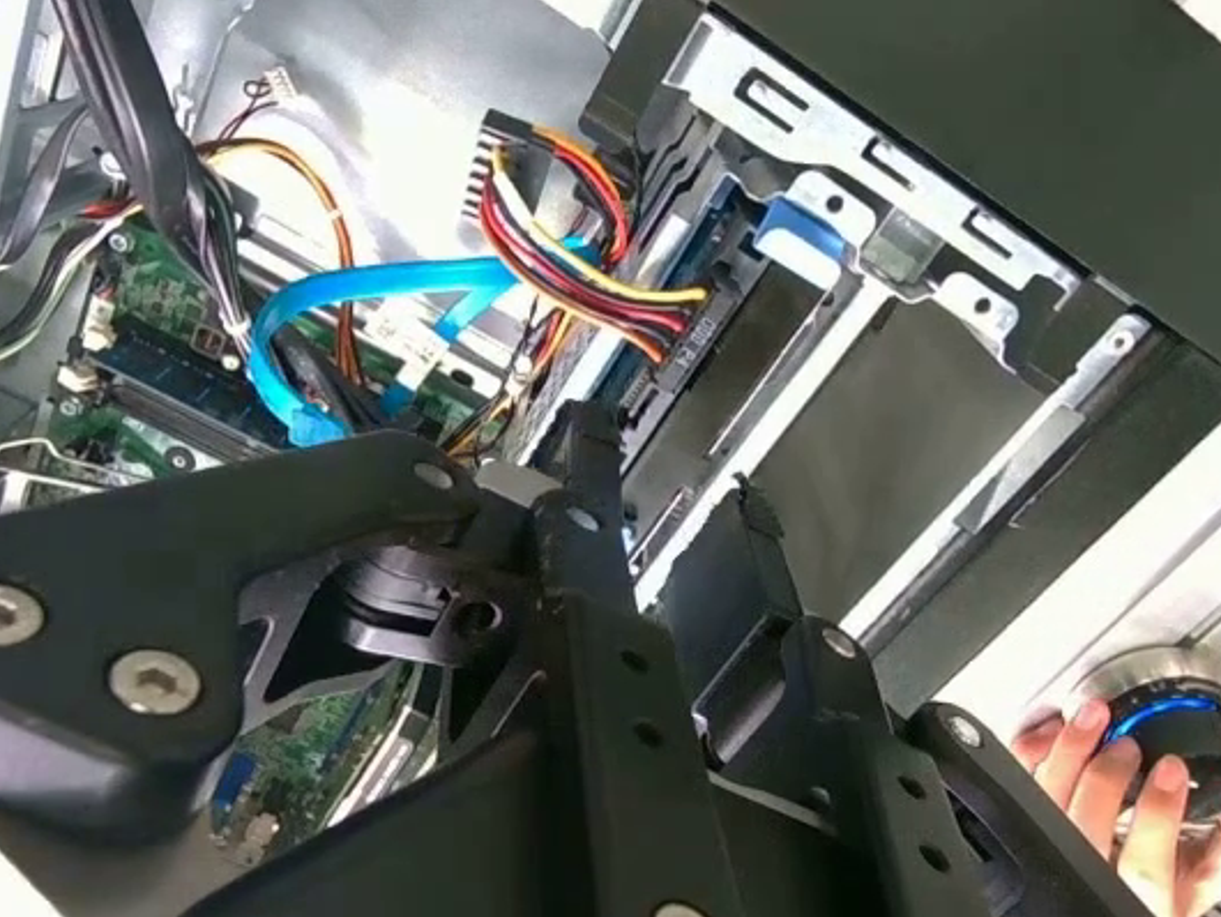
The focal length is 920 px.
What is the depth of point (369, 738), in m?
0.36
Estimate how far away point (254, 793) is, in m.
0.45
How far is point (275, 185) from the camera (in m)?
0.32
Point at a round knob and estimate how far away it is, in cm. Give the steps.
Pixel: (1171, 701)
Edges: (1129, 653), (1218, 811)
Size in pixels = √((1218 − 1129)² + (811 − 653)²) = 181 px
Real size ≈ 7.6 cm
Distance from the camera = focal length × real size / size in pixels = 920 × 7.6 / 181 = 38.6 cm
